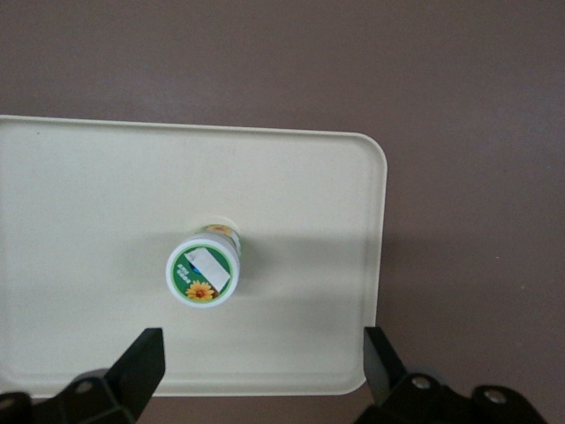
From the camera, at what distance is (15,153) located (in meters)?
0.31

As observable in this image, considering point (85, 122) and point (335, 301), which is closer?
point (85, 122)

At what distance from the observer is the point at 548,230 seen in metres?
0.36

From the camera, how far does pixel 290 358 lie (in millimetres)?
356

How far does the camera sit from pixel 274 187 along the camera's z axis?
1.098 ft

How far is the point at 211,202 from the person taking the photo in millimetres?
331

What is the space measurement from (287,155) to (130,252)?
7.09 inches

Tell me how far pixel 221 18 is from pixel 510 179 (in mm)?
333

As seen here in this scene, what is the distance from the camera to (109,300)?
1.097 ft

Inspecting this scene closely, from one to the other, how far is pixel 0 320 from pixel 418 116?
0.46 meters

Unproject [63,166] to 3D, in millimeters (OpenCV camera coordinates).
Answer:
(-210, -43, 317)

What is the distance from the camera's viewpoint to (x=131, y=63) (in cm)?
31.3

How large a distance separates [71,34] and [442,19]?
13.76 inches

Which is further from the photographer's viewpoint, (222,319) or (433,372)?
(433,372)

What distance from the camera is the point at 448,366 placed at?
0.37 meters

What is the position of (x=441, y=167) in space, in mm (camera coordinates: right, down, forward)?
(159, -46, 347)

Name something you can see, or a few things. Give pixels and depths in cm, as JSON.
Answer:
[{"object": "green-and-yellow label", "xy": [206, 273], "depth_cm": 25.2}]

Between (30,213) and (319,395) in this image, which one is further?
(319,395)
